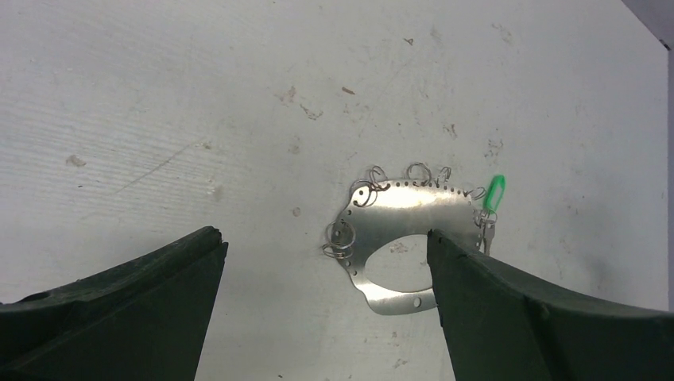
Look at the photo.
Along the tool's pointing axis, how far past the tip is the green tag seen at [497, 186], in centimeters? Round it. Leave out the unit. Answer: 17
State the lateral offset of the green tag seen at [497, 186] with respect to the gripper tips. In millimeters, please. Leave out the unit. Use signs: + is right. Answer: 181
